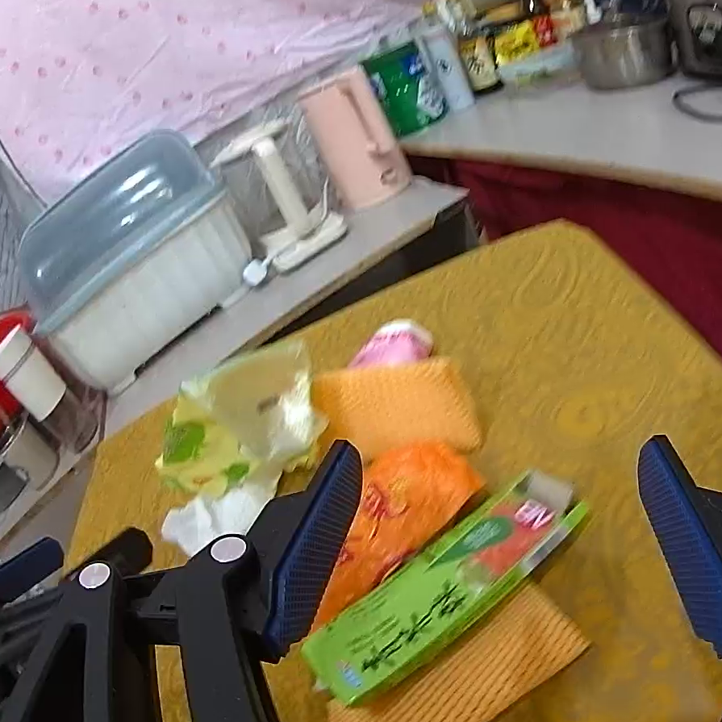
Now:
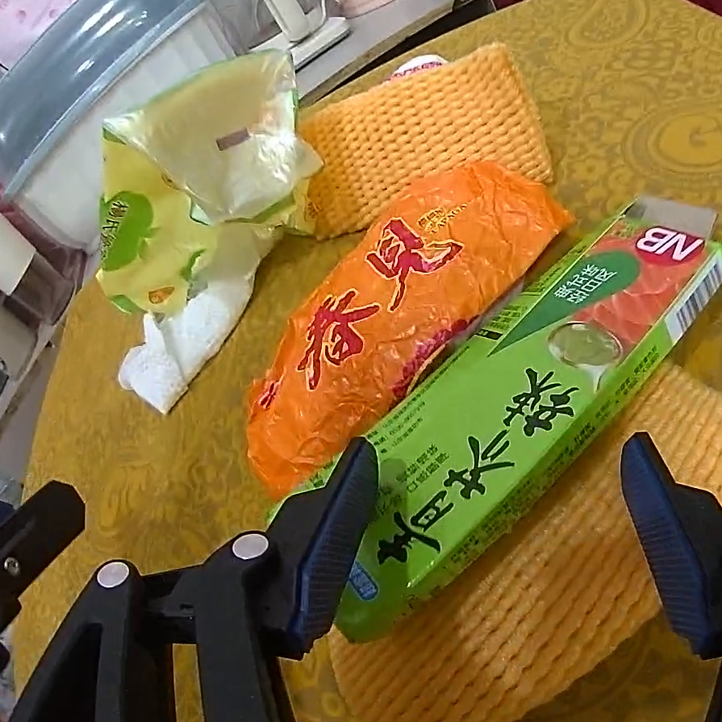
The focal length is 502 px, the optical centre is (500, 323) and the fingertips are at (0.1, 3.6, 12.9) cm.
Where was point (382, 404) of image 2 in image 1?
[365, 590]
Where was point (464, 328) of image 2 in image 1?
[412, 553]
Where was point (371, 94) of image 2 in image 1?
[362, 372]
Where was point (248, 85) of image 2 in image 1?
[280, 362]
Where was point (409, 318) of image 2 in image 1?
[381, 545]
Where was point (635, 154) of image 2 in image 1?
[538, 428]
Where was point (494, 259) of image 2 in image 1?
[431, 513]
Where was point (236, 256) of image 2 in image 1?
[266, 473]
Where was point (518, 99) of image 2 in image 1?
[458, 395]
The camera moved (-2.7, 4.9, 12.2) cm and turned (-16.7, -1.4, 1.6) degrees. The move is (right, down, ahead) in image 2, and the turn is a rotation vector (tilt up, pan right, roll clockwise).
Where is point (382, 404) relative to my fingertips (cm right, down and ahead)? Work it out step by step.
In image 1: (365, 590)
Lens distortion: too large to triangulate
Depth ≈ 15.1 cm
Right of the camera = (x - centre x) · depth / focal length = (382 - 500) · 15.1 / 502 = -3.5 cm
Down from the camera = (y - centre y) · depth / focal length = (404 - 323) · 15.1 / 502 = 2.4 cm
Offset = (right, down, depth) - fingertips = (-3.5, 2.4, 15.1) - (0.1, 3.6, 12.9) = (-3.6, -1.2, 2.2) cm
Would closing now pinch that exact spot? no
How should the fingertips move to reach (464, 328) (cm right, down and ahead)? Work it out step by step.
In image 1: (412, 553)
Lens distortion: too large to triangulate
Depth ≈ 15.7 cm
Right of the camera = (x - centre x) · depth / focal length = (464 - 500) · 15.7 / 502 = -1.1 cm
Down from the camera = (y - centre y) · depth / focal length = (328 - 323) · 15.7 / 502 = 0.2 cm
Offset = (right, down, depth) - fingertips = (-1.1, 0.2, 15.7) - (0.1, 3.6, 12.9) = (-1.2, -3.4, 2.8) cm
Would closing now pinch that exact spot? no
